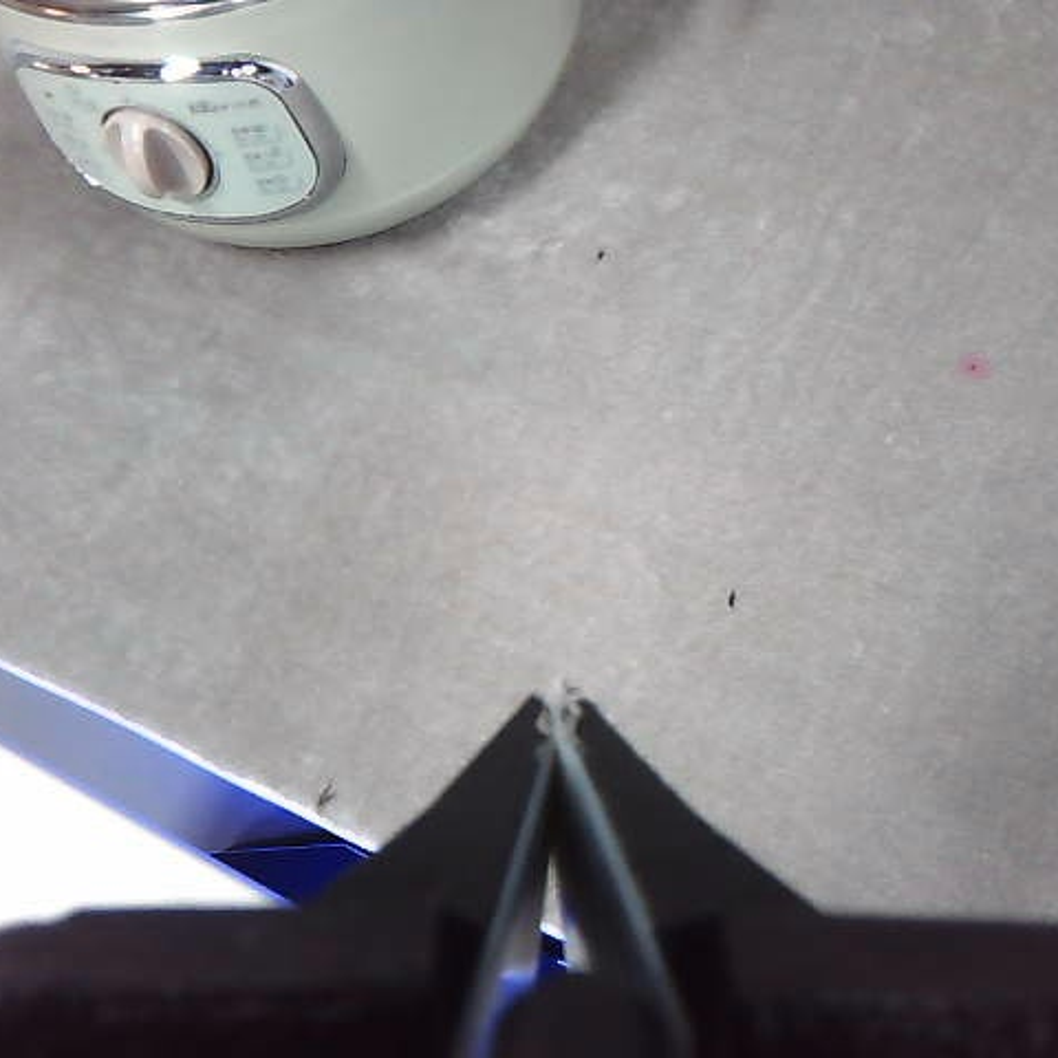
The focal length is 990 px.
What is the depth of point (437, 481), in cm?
39.4
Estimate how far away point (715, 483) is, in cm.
37.8
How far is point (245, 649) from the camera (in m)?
0.38
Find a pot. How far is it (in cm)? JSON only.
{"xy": [375, 113], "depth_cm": 36.3}
